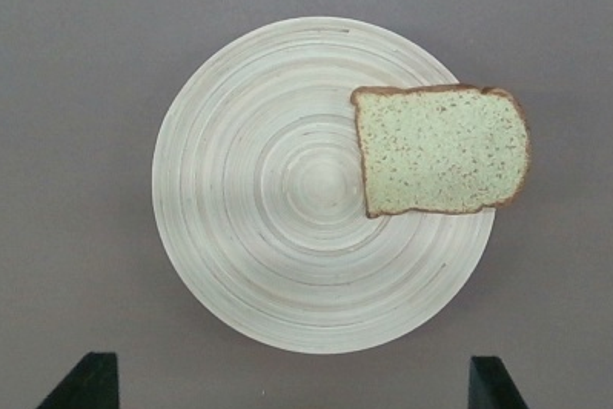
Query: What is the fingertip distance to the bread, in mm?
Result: The bread is 349 mm away.
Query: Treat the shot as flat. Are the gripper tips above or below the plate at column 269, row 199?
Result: The gripper tips appear below the plate at column 269, row 199 in the shot.
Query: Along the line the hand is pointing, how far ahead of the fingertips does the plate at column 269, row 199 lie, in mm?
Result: 378 mm.
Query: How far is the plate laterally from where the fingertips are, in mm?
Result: Probably 49 mm to the left.
